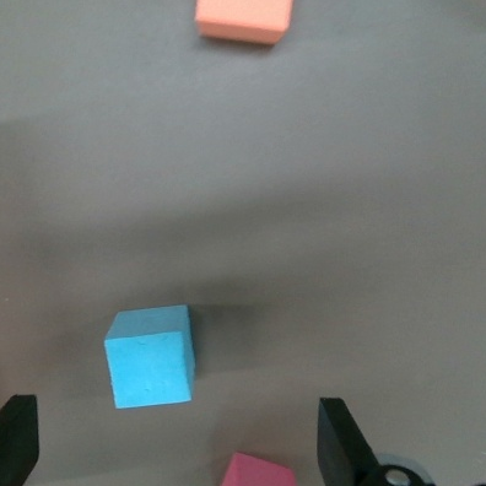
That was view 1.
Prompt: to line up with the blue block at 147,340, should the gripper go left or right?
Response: left

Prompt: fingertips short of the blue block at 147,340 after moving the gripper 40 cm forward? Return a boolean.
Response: false

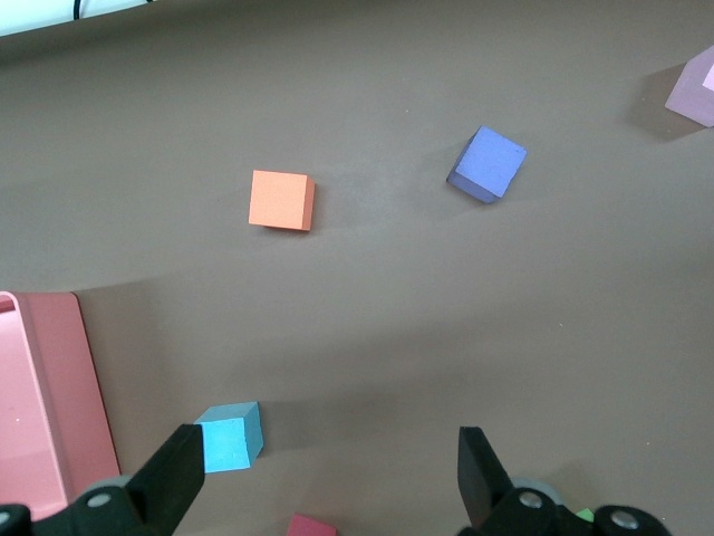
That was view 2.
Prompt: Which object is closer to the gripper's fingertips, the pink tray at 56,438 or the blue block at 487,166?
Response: the blue block

